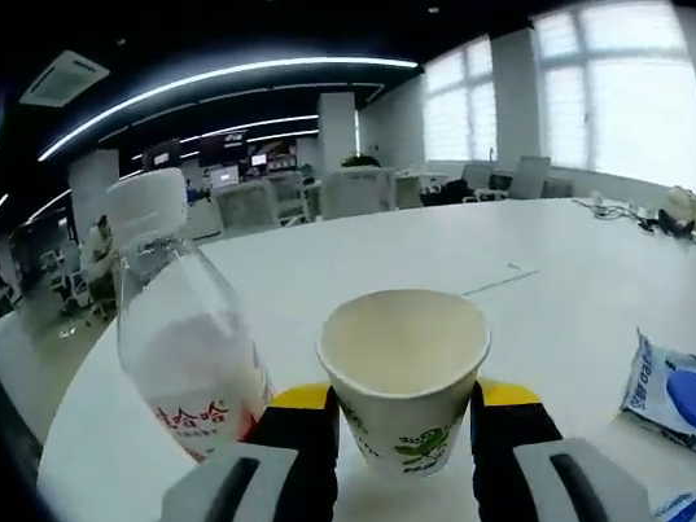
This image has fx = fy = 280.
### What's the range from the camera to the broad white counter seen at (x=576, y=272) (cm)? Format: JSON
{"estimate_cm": 33.3}

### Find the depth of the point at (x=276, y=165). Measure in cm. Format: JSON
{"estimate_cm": 594.9}

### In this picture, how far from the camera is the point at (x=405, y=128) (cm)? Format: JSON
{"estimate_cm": 468.2}

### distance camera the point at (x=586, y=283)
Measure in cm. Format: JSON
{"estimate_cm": 29.6}

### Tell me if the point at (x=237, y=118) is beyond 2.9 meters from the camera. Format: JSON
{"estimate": true}

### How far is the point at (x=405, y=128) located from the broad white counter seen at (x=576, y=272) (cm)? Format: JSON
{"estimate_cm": 506.5}

